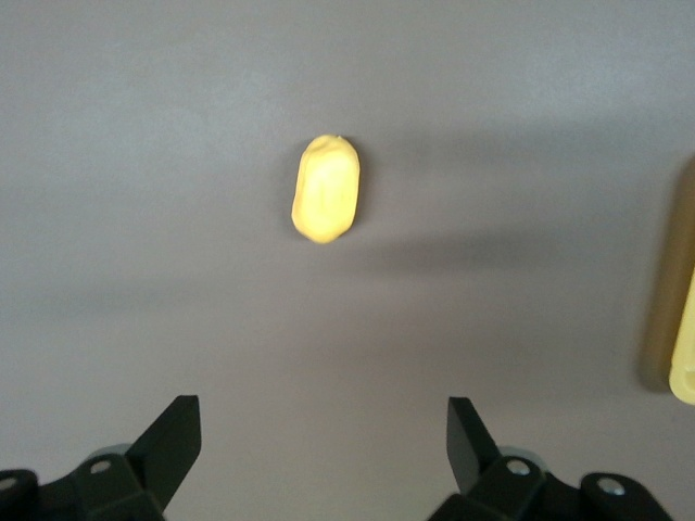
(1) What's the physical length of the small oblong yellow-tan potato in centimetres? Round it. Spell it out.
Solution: nine centimetres
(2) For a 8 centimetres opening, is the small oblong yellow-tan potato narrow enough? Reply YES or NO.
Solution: YES
